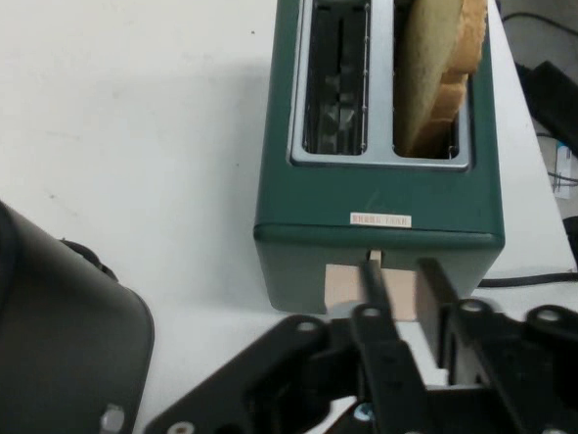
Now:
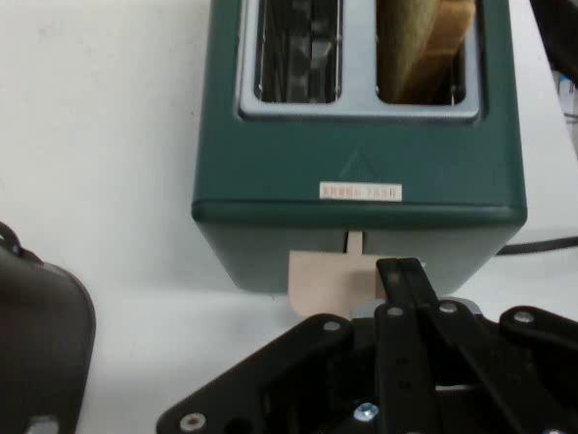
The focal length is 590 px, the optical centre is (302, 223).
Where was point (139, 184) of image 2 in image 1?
[192, 221]
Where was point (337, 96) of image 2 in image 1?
[363, 151]
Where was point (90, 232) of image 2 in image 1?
[151, 259]
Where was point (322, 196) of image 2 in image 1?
[352, 222]
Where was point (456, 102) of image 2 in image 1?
[452, 157]
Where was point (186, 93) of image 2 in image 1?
[232, 148]
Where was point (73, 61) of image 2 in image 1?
[140, 120]
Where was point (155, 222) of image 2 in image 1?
[204, 253]
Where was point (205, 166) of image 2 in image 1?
[265, 198]
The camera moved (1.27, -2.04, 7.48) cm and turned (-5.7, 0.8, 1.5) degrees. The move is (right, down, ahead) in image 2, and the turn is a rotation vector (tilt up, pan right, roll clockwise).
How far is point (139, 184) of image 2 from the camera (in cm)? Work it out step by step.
In image 1: (192, 221)
Lens distortion: small
Corrected for the turn = (192, 221) rotated by (5.7, -0.8, -1.5) degrees = (182, 165)
Parallax in x = 182 - 139 = 43 px
Pixels from centre = 182 - 302 = -120 px
Depth = (focal length × move right - pixels from centre × move ahead) / parallax = (590 × 1.27 - (-120) × 7.48) / 43 = (749.3 - (-897.6)) / 43 = 1646.9 / 43 = 38.3 cm
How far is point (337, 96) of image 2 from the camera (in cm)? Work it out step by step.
In image 1: (363, 151)
Lens distortion: small
Corrected for the turn = (363, 151) rotated by (5.7, -0.8, -1.5) degrees = (353, 89)
Parallax in x = 353 - 337 = 16 px
Pixels from centre = 353 - 302 = 51 px
Depth = (focal length × move right - pixels from centre × move ahead) / parallax = (590 × 1.27 - 51 × 7.48) / 16 = (749.3 - 381.48) / 16 = 367.82 / 16 = 23.0 cm
